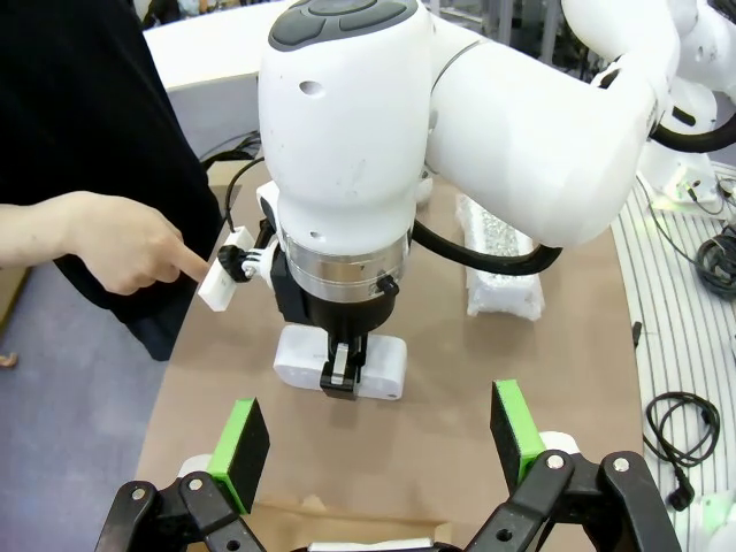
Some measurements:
Seen from the camera, the surface at 277,58 lies at a depth of 14.9 centimetres.
Seen from the camera, the surface at 309,153 lies at a depth of 17.5 centimetres.
Seen from the camera, the surface at 335,106 lies at a depth of 15.6 centimetres.
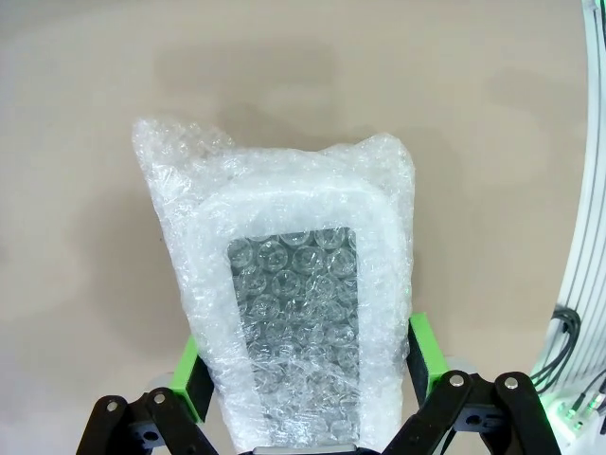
Seen from the camera, the surface at 502,129 lies at a depth of 16.0 centimetres.
Seen from the camera, the surface at 292,329 lies at a depth of 11.2 centimetres.
Seen from the camera, the surface at 79,215 lies at a depth of 14.8 centimetres.
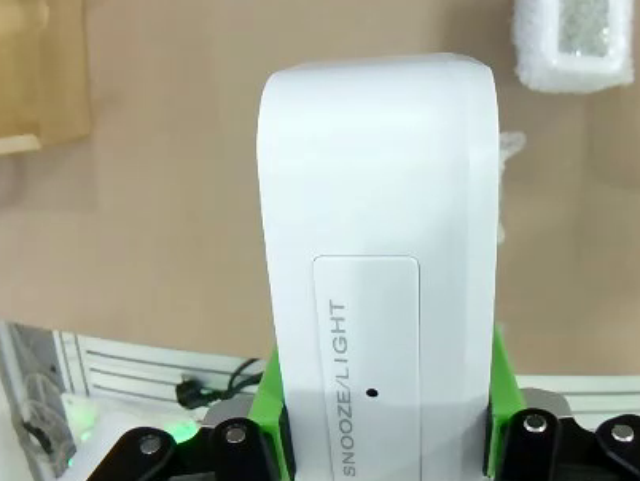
Seen from the camera, the surface at 46,319 lies at a depth of 65.4 centimetres.
Seen from the camera, the surface at 288,285 lies at a depth of 11.2 centimetres.
Seen from the camera, the surface at 24,277 lies at a depth of 64.3 centimetres.
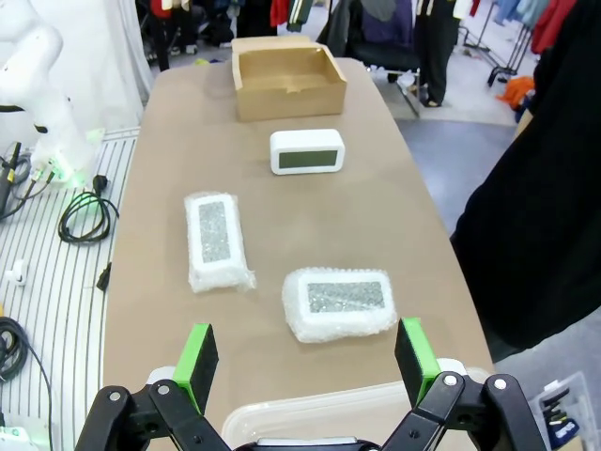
Seen from the camera, the surface at 63,426 lies at a depth of 46.4 centimetres.
Seen from the camera, the surface at 192,146 lies at a depth of 68.5 centimetres.
Seen from the camera, the surface at 129,177 lies at a depth of 63.1 centimetres.
